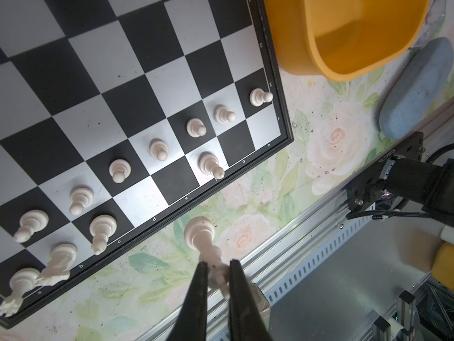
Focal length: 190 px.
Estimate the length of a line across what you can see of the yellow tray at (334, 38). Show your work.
Actual size ~ 14.9 cm
Opposite edges: (273, 40), (414, 40)
Apparent size = 414 - 273 = 141 px
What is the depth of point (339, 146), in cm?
29.5
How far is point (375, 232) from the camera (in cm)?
40.5
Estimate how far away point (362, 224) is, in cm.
37.8
